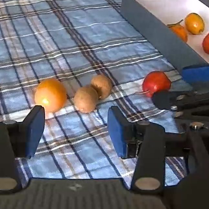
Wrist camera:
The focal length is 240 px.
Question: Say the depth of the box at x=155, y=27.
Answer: 31.0 centimeters

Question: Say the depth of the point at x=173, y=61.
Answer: 30.4 centimeters

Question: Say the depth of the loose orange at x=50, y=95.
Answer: 21.8 centimeters

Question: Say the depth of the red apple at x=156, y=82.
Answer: 25.5 centimeters

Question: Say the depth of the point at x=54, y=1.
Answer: 36.4 centimeters

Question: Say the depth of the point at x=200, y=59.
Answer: 26.0 centimeters

